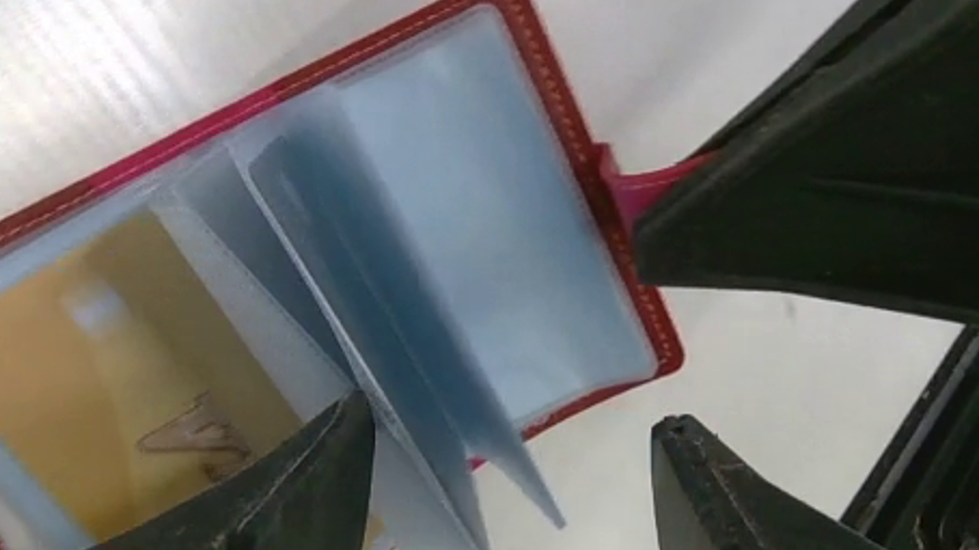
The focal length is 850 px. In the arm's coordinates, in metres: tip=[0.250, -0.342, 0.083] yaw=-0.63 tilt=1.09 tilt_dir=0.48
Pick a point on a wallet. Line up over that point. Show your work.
Wallet: pixel (391, 227)
Spot straight below the gripper: (469, 430)
Error right in the image: about -0.018 m
Error up in the image: about 0.037 m
Image right, in the arm's axes = (cos(yaw), sin(yaw)) = (cos(-0.63), sin(-0.63)) = (0.808, -0.589)
Image up, in the arm's axes = (-sin(yaw), cos(yaw)) = (0.589, 0.808)
Move = error right * image right + error up * image up = -0.018 * (0.808, -0.589) + 0.037 * (0.589, 0.808) = (0.007, 0.040) m
New position = tip + move = (0.250, -0.342) + (0.007, 0.040) = (0.257, -0.302) m
Length of the move = sqrt(0.007^2 + 0.040^2) = 0.041 m
Lined up already (within 0.02 m)? 0.041 >= 0.02, so no
